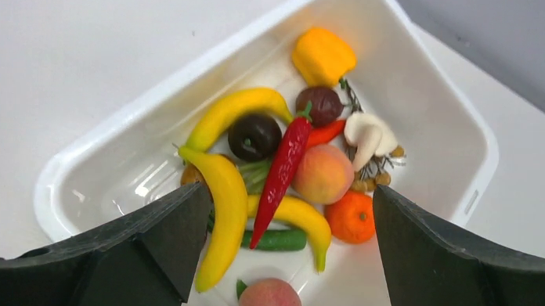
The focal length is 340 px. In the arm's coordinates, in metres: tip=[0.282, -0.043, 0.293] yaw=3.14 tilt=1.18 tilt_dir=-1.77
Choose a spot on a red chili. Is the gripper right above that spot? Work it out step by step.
Red chili: pixel (291, 148)
Spot straight below the gripper: (194, 219)
Offset right in the image ≈ 0.096 m
Offset up in the image ≈ 0.083 m
Image right, in the arm's axes = (cos(yaw), sin(yaw)) = (cos(3.14), sin(3.14)) = (-1.000, 0.002)
Image up, in the arm's axes = (-sin(yaw), cos(yaw)) = (-0.002, -1.000)
Move = offset right · image right + offset up · image up = 0.096 · (-1.000, 0.002) + 0.083 · (-0.002, -1.000) = (-0.096, -0.083) m
Goal = tip + move = (0.282, -0.043) + (-0.096, -0.083) = (0.186, -0.126) m
Length of the move = √((-0.096)² + (-0.083)²) = 0.127 m
Lined up (within 0.02 m)? 0.127 ≥ 0.02, so no
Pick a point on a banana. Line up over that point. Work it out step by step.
Banana: pixel (222, 177)
Spot straight below the gripper: (194, 219)
Offset right in the image ≈ 0.014 m
Offset up in the image ≈ 0.040 m
Image right, in the arm's axes = (cos(yaw), sin(yaw)) = (cos(3.14), sin(3.14)) = (-1.000, 0.002)
Image up, in the arm's axes = (-sin(yaw), cos(yaw)) = (-0.002, -1.000)
Move = offset right · image right + offset up · image up = 0.014 · (-1.000, 0.002) + 0.040 · (-0.002, -1.000) = (-0.014, -0.040) m
Goal = tip + move = (0.282, -0.043) + (-0.014, -0.040) = (0.268, -0.083) m
Length of the move = √((-0.014)² + (-0.040)²) = 0.042 m
Lined up already (within 0.02 m)? 0.042 ≥ 0.02, so no
